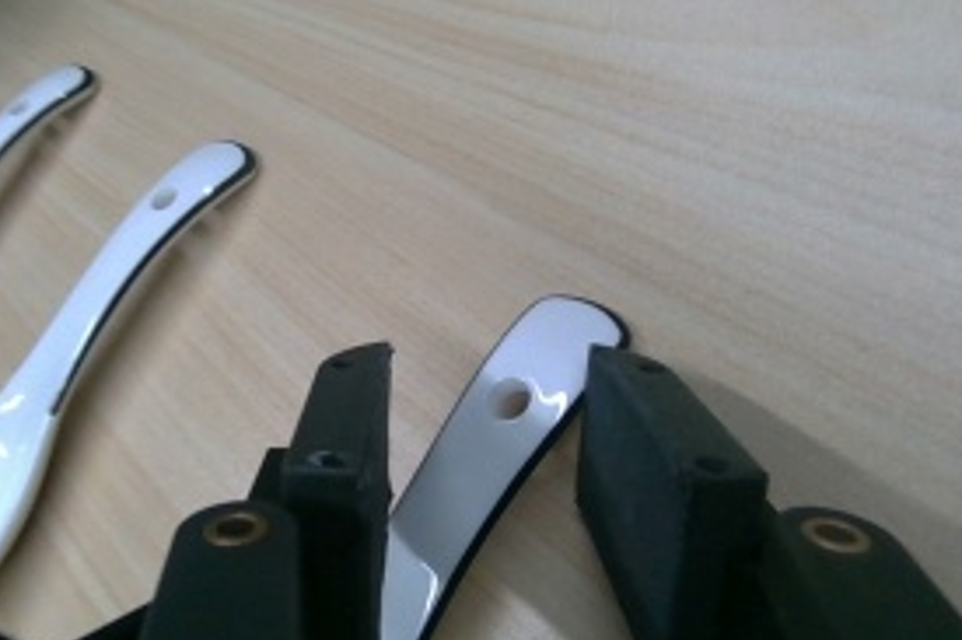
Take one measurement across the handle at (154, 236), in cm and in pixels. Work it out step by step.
Actual size: about 7.2 cm
Opposite edges: (17, 404), (230, 144)
Size in the image = sqrt((230 - 17)^2 + (404 - 144)^2) = 336 px
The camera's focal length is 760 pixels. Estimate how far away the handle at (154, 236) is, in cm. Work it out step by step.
Distance = focal length * actual size / size in the image = 760 * 7.2 / 336 = 16.3 cm
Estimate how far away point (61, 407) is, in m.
0.159
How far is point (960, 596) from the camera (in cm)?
8.6
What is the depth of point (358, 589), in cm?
7.4
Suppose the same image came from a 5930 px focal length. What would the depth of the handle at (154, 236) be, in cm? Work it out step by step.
Distance = focal length * actual size / size in the image = 5930 * 7.2 / 336 = 127.1 cm
